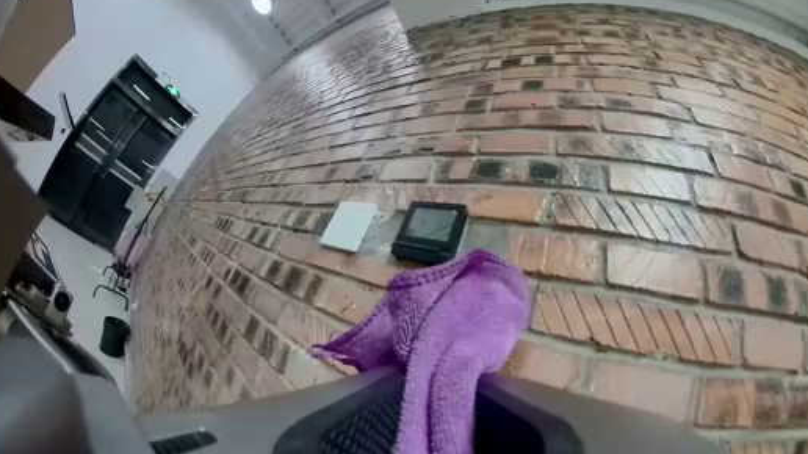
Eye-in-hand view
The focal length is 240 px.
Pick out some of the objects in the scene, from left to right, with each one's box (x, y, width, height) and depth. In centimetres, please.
white wall plate: [321, 202, 56, 50], 38.6 cm
black wall control panel: [391, 202, 77, 63], 30.9 cm

